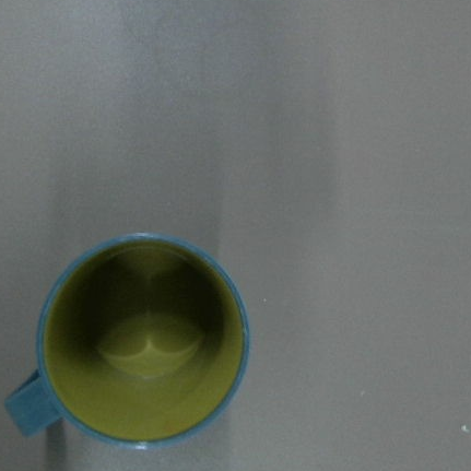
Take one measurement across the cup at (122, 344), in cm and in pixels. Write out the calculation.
Real span ≈ 8.2 cm
Edge pixels: (42, 313), (235, 390)
Span in pixels = sqrt((235 - 42)^2 + (390 - 313)^2) = 208 px
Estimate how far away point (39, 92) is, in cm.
30.3
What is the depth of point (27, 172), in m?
0.299
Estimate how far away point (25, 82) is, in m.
0.303
